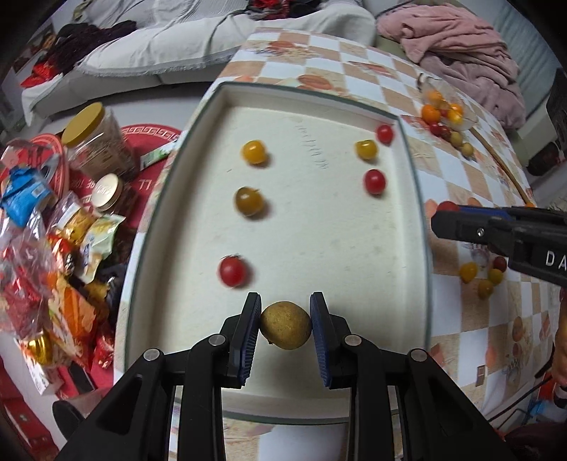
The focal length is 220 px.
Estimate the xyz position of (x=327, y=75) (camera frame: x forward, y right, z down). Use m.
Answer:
(0.272, 0.067, -0.268)

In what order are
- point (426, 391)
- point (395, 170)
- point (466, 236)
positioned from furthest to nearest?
point (395, 170)
point (466, 236)
point (426, 391)

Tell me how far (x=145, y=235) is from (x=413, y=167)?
23.6 cm

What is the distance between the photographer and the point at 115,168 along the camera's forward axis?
0.33 metres

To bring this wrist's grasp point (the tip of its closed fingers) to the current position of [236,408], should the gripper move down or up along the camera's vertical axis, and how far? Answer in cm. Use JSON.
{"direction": "down", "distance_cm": 7.1}

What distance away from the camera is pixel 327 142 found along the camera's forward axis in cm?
21.1

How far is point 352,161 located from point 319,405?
0.22m

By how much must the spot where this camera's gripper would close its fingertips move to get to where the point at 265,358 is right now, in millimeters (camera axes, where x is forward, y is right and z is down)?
(10, -14, 49)

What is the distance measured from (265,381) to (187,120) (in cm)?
116.7

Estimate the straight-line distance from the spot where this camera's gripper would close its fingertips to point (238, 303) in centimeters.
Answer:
4.1

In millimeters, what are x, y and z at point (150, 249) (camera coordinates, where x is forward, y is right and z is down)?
(132, -95, 5)

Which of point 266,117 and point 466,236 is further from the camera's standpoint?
point 266,117

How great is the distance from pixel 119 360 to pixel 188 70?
1.11 m

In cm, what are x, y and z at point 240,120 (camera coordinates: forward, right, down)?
(21.1, -4.9, -13.4)

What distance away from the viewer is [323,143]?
20.9cm

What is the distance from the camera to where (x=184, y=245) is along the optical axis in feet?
0.53

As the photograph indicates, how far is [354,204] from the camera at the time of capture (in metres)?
0.19

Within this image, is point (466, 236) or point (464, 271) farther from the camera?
point (464, 271)

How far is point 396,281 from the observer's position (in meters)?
0.17

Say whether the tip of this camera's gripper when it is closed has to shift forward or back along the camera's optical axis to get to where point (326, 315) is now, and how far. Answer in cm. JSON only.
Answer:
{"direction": "back", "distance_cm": 3.3}

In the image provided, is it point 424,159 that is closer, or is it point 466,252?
point 466,252

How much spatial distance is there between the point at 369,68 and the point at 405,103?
0.372 ft

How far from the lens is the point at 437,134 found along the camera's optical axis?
0.25 meters

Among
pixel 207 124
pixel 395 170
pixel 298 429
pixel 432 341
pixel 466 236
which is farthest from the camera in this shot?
pixel 395 170

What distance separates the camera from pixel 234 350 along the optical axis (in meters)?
0.07

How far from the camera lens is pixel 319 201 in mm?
184

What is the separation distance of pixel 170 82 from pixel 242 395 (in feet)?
4.26
